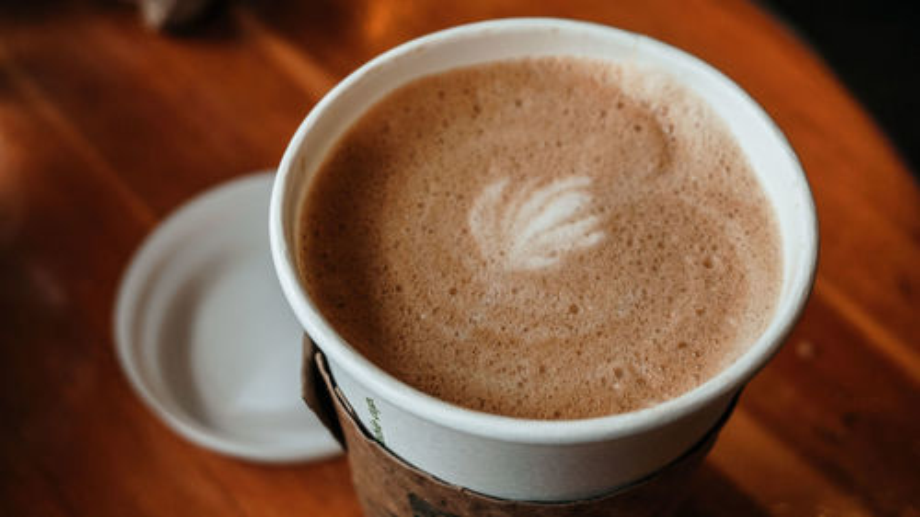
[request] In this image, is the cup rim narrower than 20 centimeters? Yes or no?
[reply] Yes.
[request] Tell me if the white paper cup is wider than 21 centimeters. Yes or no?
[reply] No.
